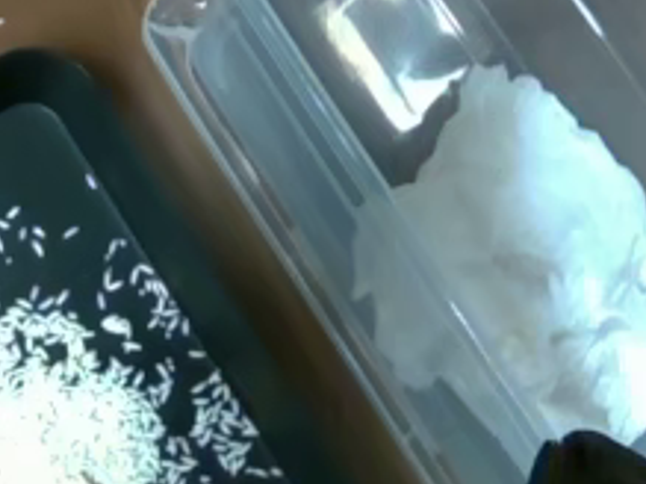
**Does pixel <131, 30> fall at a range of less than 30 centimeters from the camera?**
No

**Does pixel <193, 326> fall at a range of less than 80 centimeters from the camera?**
Yes

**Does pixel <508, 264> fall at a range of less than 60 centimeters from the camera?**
Yes

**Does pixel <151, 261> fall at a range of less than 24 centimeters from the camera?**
No

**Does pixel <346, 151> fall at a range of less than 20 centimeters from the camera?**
No

